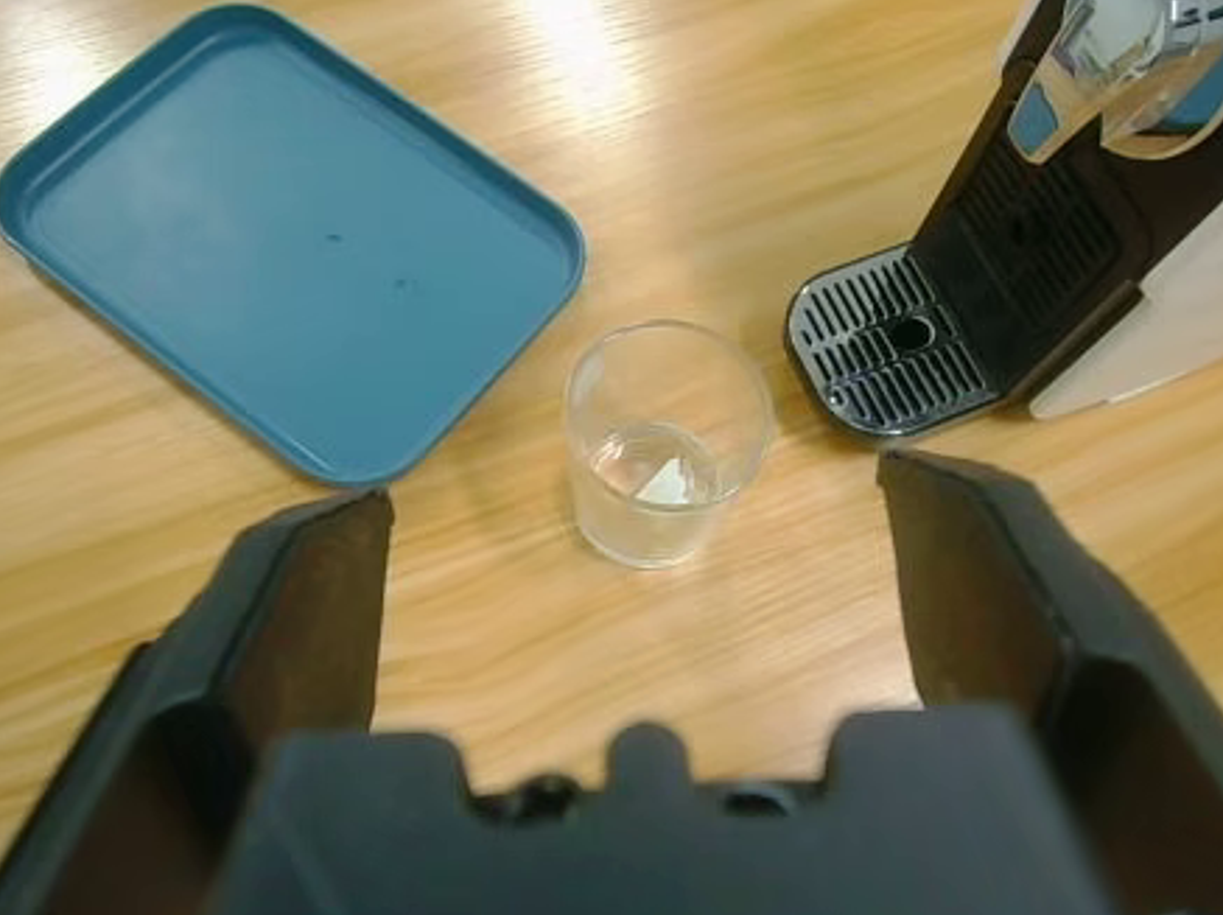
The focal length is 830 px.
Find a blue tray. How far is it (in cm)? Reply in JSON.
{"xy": [289, 236], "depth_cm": 38.3}
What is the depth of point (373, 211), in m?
0.390
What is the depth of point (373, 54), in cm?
41.7
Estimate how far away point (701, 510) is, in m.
0.307
